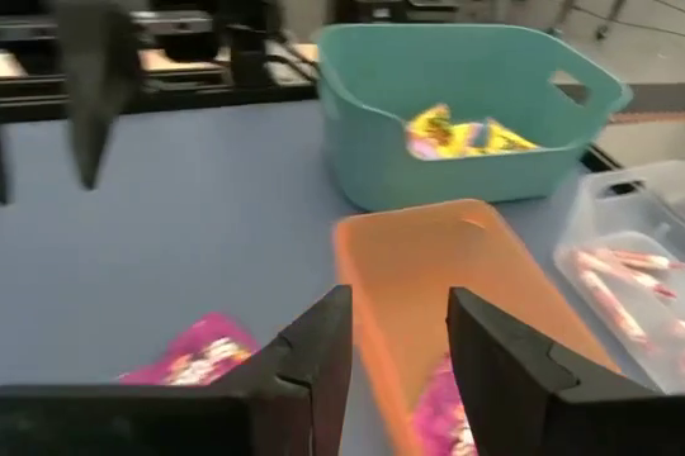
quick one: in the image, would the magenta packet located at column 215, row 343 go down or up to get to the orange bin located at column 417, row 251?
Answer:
up
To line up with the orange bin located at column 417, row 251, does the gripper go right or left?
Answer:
right
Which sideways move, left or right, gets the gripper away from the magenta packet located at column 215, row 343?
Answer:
right
